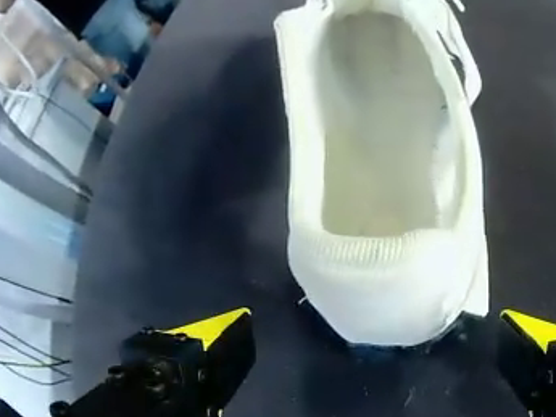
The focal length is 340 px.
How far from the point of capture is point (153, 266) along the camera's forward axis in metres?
0.280

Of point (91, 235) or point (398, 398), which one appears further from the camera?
point (91, 235)

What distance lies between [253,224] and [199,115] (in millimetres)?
146

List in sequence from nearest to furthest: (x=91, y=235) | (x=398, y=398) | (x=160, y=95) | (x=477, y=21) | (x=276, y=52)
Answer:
(x=398, y=398) < (x=477, y=21) < (x=276, y=52) < (x=91, y=235) < (x=160, y=95)

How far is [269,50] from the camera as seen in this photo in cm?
31.8

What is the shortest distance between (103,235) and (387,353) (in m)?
0.304

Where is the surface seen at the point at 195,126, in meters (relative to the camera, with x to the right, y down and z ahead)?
(-0.084, -0.078, 0.321)

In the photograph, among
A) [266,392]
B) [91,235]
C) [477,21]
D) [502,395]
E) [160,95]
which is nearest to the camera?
[502,395]

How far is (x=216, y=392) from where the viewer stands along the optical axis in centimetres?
9.1

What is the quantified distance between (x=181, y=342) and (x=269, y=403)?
5.45 inches

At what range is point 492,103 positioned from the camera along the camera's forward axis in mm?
190

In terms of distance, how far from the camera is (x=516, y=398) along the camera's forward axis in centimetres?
12.7

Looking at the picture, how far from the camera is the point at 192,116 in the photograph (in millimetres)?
330

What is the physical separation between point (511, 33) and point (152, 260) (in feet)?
1.185

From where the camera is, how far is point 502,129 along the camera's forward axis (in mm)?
180

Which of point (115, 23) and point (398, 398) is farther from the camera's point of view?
point (115, 23)

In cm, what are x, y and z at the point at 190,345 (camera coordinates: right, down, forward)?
(-2.5, 3.6, 8.5)

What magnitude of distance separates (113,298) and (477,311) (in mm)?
305

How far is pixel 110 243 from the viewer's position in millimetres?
325

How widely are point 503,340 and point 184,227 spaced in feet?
0.798

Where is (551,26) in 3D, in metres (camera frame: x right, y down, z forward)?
(0.218, -0.158, 0.184)

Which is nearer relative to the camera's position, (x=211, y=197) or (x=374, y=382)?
(x=374, y=382)

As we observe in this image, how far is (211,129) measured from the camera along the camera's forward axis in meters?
0.307
